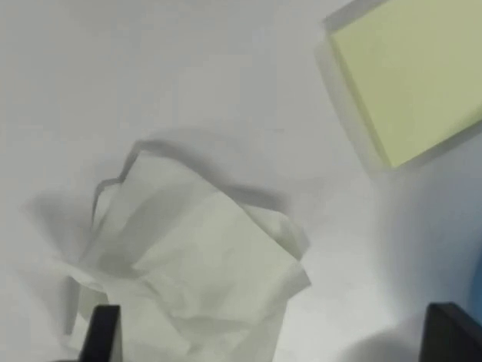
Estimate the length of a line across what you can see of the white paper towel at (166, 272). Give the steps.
True size ≈ 12.6 cm
Endpoints: (91, 240), (281, 322)
Size in the image = √((281 - 91)² + (322 - 240)²) = 207 px
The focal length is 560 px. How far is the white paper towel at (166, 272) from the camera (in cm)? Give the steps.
Distance from the camera = focal length × true size / size in the image = 560 × 12.6 / 207 = 34.1 cm
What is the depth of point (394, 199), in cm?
32.4
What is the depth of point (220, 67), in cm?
29.4
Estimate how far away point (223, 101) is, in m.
0.300
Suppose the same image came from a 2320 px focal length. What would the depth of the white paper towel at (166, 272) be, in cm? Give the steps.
Distance from the camera = focal length × true size / size in the image = 2320 × 12.6 / 207 = 141.2 cm
